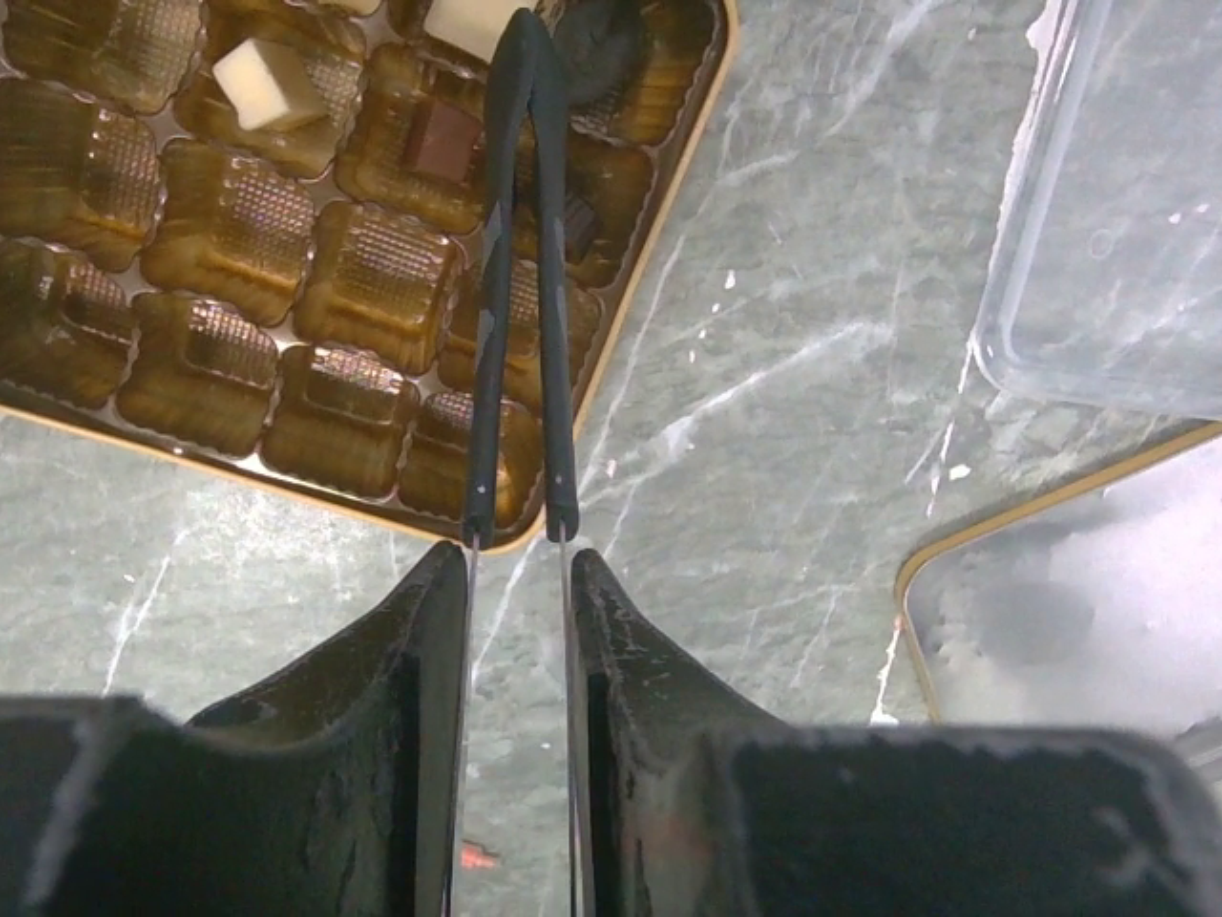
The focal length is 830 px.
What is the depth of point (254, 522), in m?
0.31
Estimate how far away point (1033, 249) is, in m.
0.31
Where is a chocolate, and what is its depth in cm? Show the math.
Pixel: (447, 132)
Opposite edges: (431, 177), (454, 108)
Apparent span = √((454 − 431)² + (177 − 108)²) = 73 px
True span ≈ 1.9 cm
Depth = focal length × true span ÷ apparent span = 830 × 1.9 ÷ 73 = 21.6 cm
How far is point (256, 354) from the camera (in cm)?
24.4
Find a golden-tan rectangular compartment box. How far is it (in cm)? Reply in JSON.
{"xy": [210, 276], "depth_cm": 23.4}
